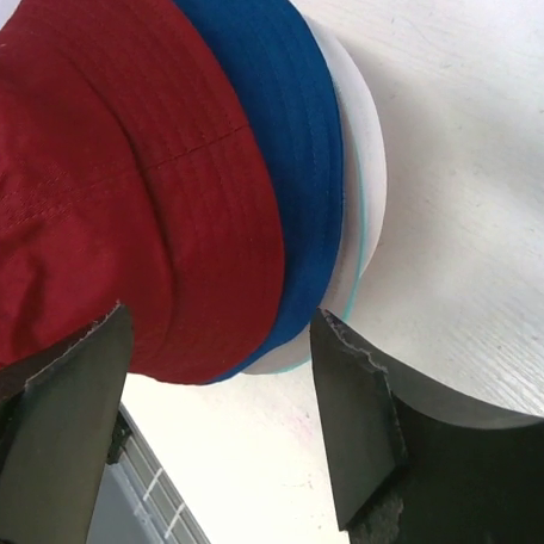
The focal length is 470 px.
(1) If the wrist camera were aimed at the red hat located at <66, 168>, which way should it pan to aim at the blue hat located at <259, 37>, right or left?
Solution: Right.
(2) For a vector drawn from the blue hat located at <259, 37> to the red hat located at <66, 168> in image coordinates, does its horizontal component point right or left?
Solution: Left.
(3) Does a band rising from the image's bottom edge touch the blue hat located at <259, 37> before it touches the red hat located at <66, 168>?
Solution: No.
